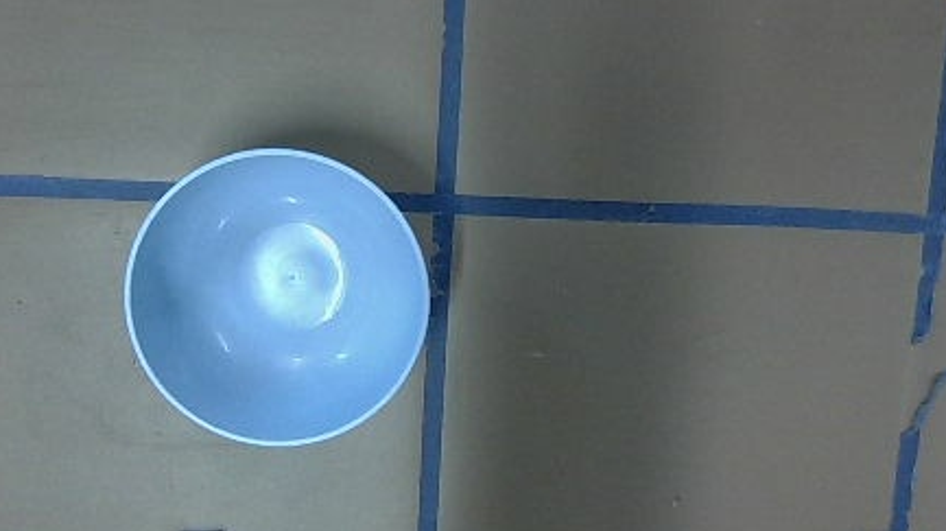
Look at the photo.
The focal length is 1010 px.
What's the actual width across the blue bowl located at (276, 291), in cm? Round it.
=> Around 13 cm across.
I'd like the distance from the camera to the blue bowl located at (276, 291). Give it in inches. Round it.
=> Somewhere near 20 in.
